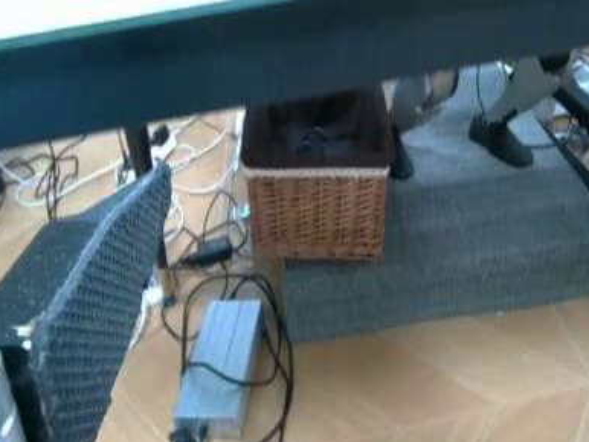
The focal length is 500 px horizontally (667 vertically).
the spot at (51, 115) z distance from camera ... 24.4 centimetres.
the spot at (453, 112) to the spot at (414, 311) depth separation ... 38.4 centimetres.
the spot at (373, 308) observed depth ... 112.2 centimetres.
larger camera distance the spot at (411, 9) or the spot at (504, 252) ... The spot at (504, 252).
camera range to the spot at (389, 361) ... 108.6 centimetres.
